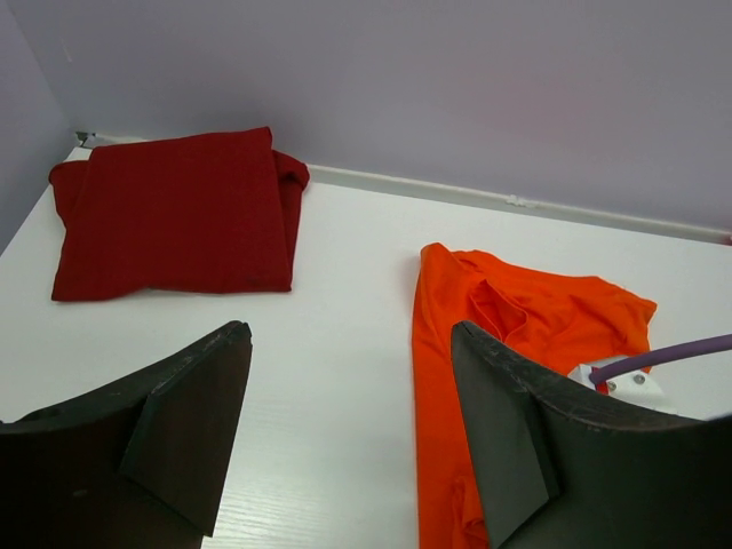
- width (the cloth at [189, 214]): 10.2 inches
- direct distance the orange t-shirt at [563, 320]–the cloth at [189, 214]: 17.3 inches
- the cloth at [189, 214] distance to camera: 19.6 inches
